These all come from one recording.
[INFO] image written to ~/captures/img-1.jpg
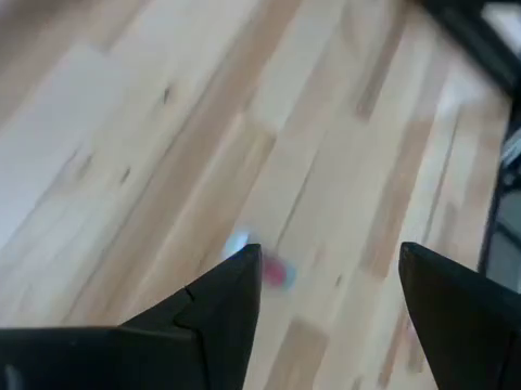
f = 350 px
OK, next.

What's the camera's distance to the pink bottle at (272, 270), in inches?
12.1
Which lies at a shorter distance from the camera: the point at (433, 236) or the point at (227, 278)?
point at (227, 278)
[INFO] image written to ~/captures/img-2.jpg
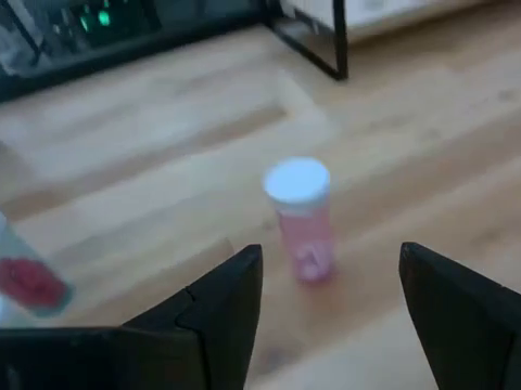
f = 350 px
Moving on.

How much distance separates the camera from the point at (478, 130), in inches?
9.1
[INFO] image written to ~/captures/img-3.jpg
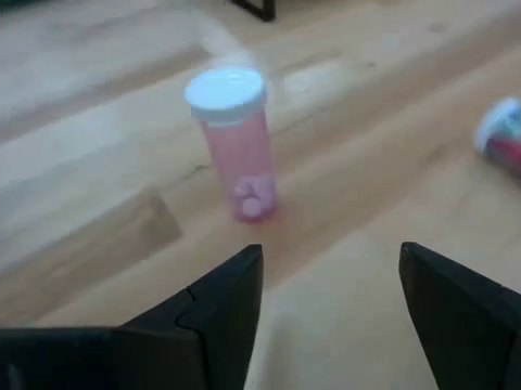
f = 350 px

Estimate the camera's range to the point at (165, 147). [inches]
7.9
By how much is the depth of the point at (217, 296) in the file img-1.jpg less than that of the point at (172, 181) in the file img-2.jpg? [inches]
7.3
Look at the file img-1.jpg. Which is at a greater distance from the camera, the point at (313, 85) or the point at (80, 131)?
point at (313, 85)
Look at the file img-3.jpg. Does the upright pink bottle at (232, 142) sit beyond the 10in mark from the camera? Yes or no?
No
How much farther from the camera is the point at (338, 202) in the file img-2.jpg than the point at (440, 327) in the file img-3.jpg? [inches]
5.3
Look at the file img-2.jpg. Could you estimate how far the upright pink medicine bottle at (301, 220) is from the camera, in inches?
5.4
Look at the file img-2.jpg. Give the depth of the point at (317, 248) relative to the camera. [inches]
6.1
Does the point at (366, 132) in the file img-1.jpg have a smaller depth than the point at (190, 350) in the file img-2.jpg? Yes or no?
No
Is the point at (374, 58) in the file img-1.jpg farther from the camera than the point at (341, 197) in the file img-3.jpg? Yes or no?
Yes
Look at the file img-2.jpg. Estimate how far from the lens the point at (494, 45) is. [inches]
12.3
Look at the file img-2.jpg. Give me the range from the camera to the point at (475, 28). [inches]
13.6
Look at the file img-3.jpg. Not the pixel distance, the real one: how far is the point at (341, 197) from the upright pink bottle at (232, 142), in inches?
2.5
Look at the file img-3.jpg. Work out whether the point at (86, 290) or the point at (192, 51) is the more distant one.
point at (192, 51)
